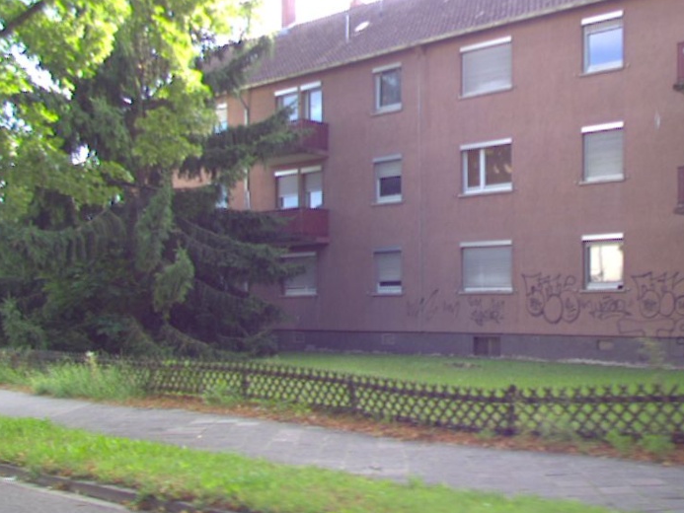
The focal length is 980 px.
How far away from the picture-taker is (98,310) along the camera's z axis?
27.3m

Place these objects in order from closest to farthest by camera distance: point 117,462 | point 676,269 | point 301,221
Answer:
point 117,462 → point 676,269 → point 301,221

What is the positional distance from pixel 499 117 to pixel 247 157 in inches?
279

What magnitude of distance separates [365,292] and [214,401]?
1627cm

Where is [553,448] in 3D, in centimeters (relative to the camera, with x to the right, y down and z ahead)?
(223, 195, 1011)

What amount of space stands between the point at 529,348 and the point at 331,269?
8.21 metres

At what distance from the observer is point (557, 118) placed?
2589 cm

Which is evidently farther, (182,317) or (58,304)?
(182,317)

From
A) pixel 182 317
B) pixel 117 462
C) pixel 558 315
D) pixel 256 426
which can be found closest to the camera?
pixel 117 462

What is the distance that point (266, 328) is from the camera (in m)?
27.7

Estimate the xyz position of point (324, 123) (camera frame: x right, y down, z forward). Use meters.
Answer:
(-0.59, -4.91, 37.90)

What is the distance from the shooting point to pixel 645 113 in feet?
78.5

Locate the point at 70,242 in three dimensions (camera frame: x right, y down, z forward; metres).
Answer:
(-6.71, -0.34, 25.34)

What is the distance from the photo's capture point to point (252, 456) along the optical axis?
10.9 metres

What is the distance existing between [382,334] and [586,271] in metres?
7.61

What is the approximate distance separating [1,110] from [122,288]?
12.6m

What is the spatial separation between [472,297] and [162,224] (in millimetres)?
8941

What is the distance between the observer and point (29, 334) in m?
24.6

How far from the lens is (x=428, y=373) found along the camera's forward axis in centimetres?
2383

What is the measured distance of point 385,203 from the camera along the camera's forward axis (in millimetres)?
33754

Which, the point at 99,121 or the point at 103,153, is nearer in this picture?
the point at 103,153

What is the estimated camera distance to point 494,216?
27.3 metres

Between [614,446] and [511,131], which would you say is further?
[511,131]
